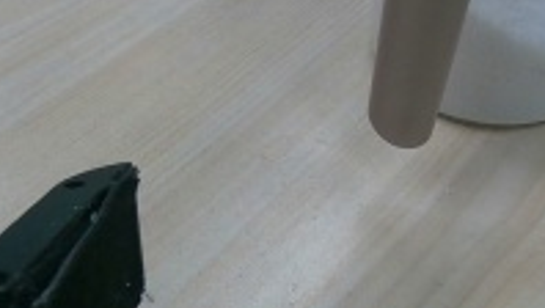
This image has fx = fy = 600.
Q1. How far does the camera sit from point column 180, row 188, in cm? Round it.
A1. 18

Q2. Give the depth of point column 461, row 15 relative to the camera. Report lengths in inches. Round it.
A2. 5

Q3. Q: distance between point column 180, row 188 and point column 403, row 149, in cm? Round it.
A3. 7

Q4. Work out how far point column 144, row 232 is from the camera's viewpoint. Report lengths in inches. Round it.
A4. 7

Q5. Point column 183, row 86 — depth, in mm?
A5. 201

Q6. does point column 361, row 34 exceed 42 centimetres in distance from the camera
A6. no

